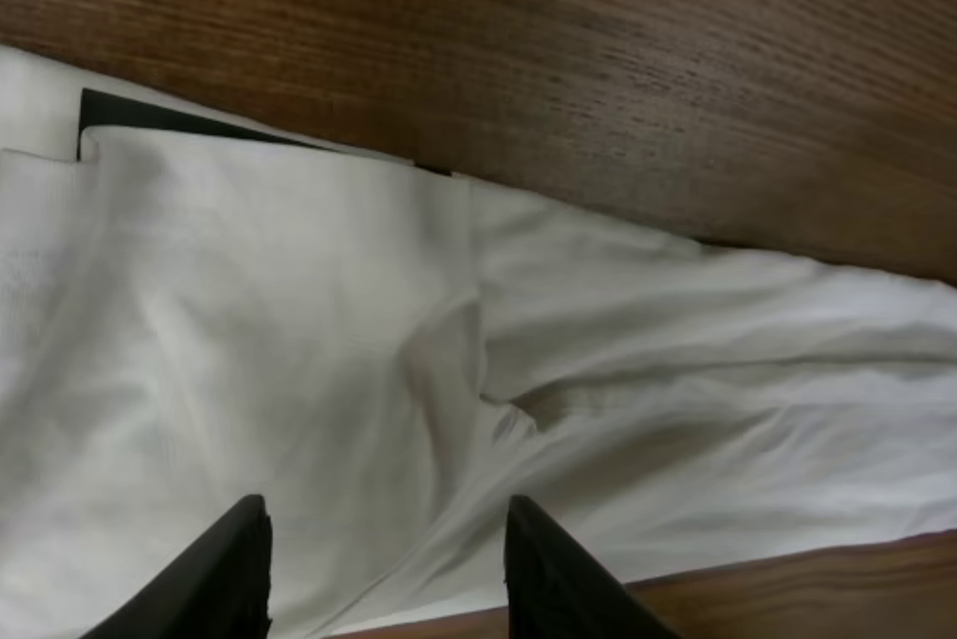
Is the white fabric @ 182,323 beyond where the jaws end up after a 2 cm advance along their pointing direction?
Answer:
Yes.
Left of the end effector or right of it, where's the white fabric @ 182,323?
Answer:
left
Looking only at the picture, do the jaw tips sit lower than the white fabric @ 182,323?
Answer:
Yes.
